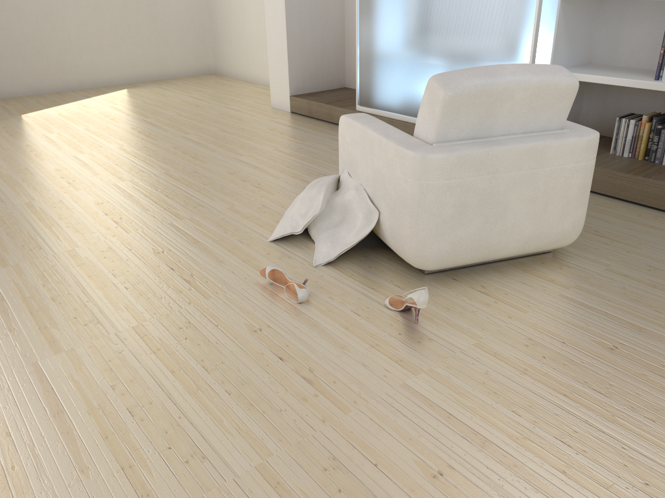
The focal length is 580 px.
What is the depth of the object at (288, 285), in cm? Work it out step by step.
Edges: (259, 272), (310, 293)
Actual size ≈ 23.2 cm
Apparent size = sqrt((310 - 259)^2 + (293 - 272)^2) = 55 px
Distance from the camera = focal length * actual size / apparent size = 580 * 23.2 / 55 = 244.7 cm
